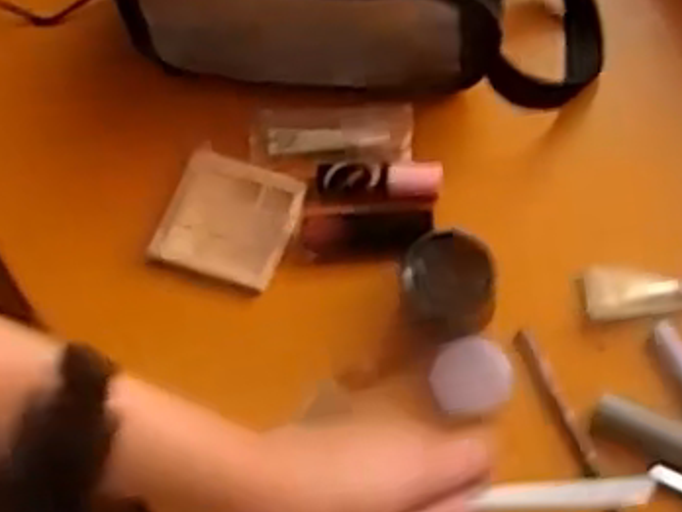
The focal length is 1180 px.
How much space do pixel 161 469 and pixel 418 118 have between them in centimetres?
33.5

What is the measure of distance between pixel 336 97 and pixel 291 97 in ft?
0.088

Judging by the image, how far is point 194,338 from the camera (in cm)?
74.0

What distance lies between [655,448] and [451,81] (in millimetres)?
255

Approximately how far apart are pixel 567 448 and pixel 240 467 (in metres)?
0.226

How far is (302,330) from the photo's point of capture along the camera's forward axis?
28.67 inches

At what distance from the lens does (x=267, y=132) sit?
2.413 feet

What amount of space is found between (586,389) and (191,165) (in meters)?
0.269

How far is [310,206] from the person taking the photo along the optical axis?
2.347ft

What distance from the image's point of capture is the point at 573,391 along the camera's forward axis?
664 millimetres

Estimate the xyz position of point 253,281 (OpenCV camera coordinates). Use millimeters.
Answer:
(-48, 15, 705)

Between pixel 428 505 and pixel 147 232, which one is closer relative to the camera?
pixel 428 505

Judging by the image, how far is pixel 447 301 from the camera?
66.3 cm

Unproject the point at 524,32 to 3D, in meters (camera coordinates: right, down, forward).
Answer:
(0.120, -0.147, 0.777)

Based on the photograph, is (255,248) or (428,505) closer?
(428,505)

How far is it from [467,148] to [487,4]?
4.52 inches

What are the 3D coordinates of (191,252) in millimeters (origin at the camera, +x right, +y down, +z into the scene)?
(-85, -2, 722)

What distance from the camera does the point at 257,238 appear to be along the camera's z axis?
716mm

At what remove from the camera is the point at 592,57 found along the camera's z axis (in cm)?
71.0
